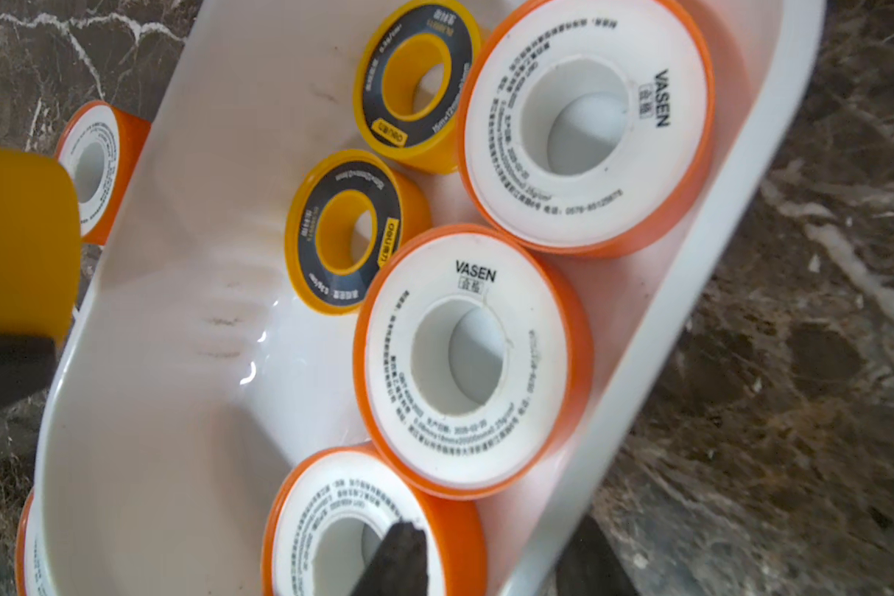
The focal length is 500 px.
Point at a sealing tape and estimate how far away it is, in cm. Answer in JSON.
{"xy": [588, 103], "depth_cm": 14.8}
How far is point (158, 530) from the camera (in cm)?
17.7
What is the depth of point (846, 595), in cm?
11.8
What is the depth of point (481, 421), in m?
0.138
